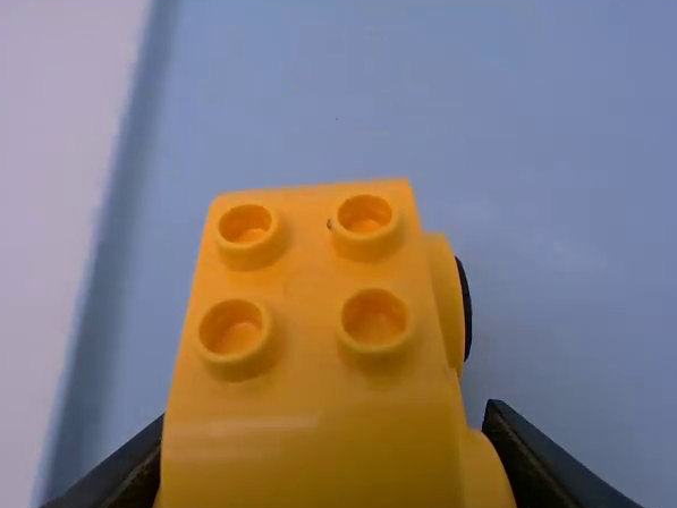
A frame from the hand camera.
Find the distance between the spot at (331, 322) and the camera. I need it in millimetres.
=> 67mm
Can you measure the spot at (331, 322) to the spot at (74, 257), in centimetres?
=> 11.1cm
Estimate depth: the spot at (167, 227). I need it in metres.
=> 0.144m
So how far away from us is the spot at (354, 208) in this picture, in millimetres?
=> 79mm
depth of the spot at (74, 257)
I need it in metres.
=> 0.141m
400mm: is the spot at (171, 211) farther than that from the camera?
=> nope
